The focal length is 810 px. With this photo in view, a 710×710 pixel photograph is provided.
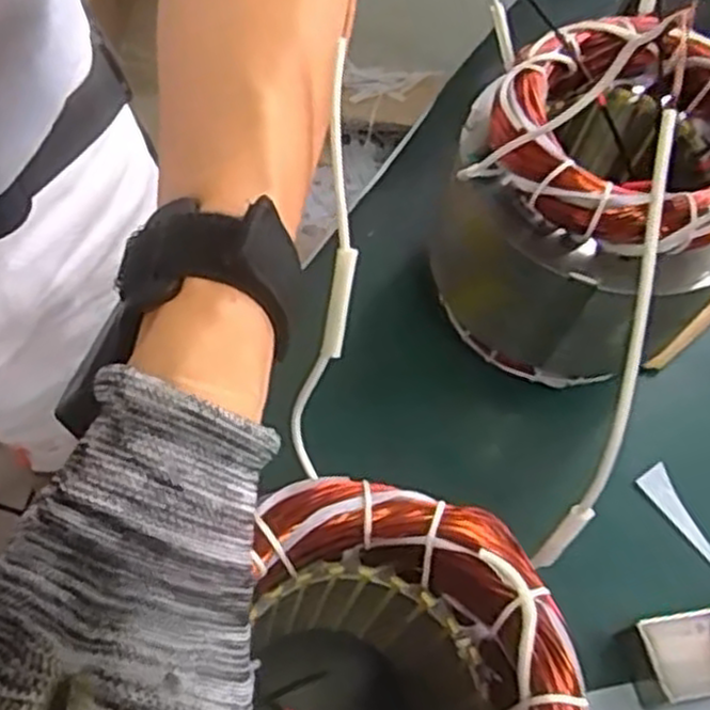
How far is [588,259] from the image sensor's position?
1.338ft

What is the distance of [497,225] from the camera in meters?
0.41

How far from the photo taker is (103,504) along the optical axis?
0.606ft

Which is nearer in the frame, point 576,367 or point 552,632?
point 552,632

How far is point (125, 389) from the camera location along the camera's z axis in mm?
196

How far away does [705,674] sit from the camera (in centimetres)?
42.5

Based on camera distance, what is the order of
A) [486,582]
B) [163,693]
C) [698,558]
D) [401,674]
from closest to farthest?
[163,693], [486,582], [401,674], [698,558]

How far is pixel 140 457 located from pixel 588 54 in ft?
1.08

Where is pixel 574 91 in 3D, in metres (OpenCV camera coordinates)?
(0.109, -0.133, 0.421)

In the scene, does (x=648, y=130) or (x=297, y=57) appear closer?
(x=297, y=57)

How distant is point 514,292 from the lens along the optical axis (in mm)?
416

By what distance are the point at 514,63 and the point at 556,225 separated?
0.09 meters

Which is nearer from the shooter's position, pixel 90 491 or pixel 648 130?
pixel 90 491

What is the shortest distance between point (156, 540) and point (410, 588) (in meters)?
0.14

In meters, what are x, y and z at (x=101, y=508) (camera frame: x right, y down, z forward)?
(-0.059, 0.036, 0.184)

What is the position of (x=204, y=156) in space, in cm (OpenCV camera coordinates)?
(-4.4, -5.8, 23.1)

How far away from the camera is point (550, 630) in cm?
26.0

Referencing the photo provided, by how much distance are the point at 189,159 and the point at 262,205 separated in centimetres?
3.6

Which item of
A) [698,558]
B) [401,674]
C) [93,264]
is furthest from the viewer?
[698,558]

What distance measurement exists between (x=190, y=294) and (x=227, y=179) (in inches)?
1.44

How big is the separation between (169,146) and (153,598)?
0.14m

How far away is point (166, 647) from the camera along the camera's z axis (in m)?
0.18

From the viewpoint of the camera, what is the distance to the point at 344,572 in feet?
0.98
